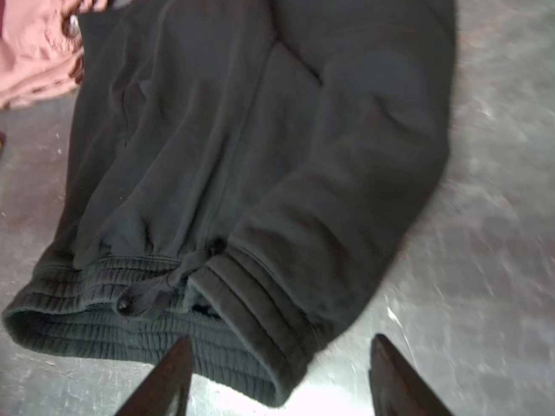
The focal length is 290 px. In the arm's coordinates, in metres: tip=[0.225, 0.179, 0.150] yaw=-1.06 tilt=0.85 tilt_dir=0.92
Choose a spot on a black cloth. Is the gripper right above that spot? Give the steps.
Black cloth: at (258, 158)
Spot straight below the gripper: (346, 316)
Offset right in the picture: about -0.069 m
Offset up in the picture: about 0.124 m
Picture right, in the arm's axes = (cos(yaw), sin(yaw)) = (cos(-1.06), sin(-1.06)) = (0.489, -0.872)
Picture up, in the arm's axes = (-sin(yaw), cos(yaw)) = (0.872, 0.489)
Move = offset right * picture right + offset up * picture up = -0.069 * (0.489, -0.872) + 0.124 * (0.872, 0.489) = (0.074, 0.121) m
New position = tip + move = (0.225, 0.179) + (0.074, 0.121) = (0.299, 0.300) m
Distance to move = sqrt(0.074^2 + 0.121^2) = 0.142 m
Lined up (within 0.02 m)? 0.142 >= 0.02, so no
